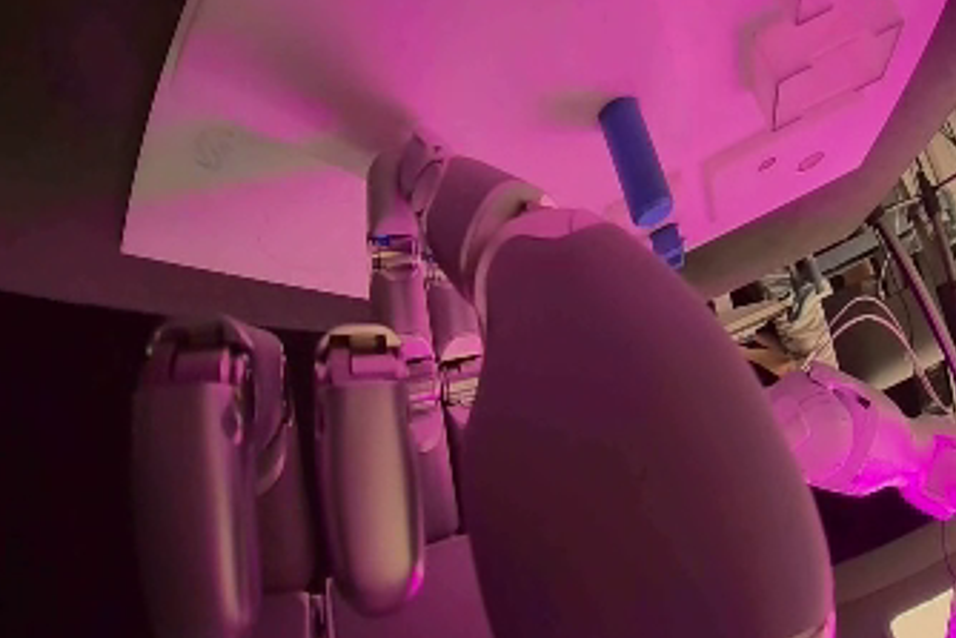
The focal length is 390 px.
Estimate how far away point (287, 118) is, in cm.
11.1
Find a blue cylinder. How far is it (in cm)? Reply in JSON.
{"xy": [631, 144], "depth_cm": 12.9}
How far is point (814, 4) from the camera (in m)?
0.101
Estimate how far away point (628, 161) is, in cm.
12.8
